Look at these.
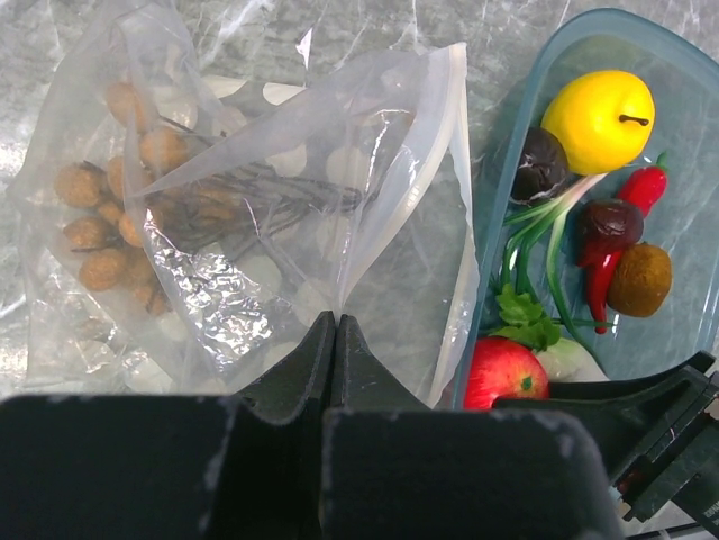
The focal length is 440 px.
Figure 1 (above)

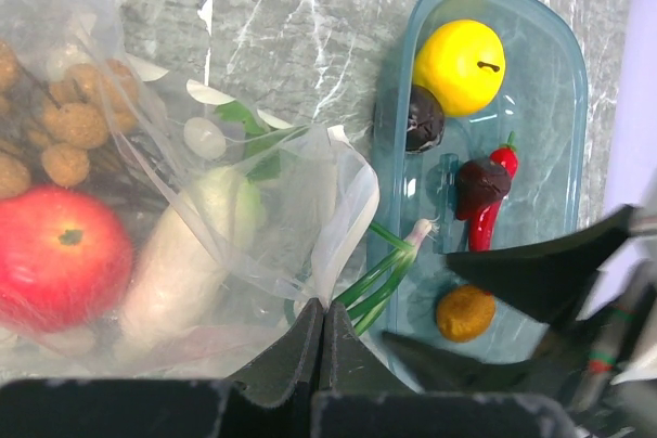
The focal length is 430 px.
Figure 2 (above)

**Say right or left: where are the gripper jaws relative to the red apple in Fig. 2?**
right

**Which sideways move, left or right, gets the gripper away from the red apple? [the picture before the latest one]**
left

